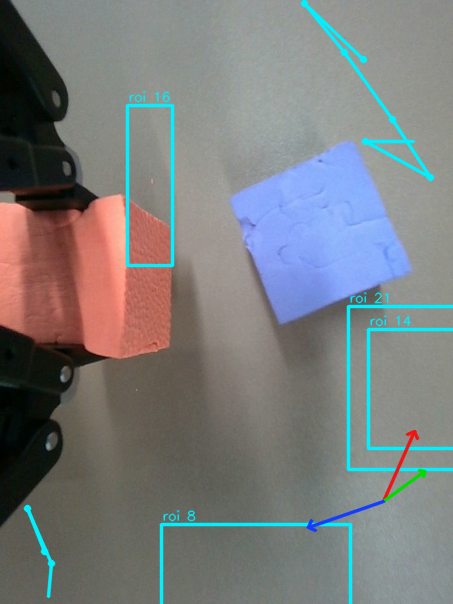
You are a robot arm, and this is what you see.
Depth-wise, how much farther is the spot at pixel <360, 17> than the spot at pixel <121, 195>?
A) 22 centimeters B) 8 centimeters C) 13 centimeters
B
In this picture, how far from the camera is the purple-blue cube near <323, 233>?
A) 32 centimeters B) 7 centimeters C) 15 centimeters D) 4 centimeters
C
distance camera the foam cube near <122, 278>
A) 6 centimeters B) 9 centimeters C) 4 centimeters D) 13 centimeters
D
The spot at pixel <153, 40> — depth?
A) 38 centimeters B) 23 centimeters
B
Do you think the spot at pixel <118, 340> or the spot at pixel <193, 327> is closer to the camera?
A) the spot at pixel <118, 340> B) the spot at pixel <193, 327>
A
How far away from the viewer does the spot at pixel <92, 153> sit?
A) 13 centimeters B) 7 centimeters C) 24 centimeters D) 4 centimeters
C
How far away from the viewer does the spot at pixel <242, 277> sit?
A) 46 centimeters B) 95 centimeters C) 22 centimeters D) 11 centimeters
C
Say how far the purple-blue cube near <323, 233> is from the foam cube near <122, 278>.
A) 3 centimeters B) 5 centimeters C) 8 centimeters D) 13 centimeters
C
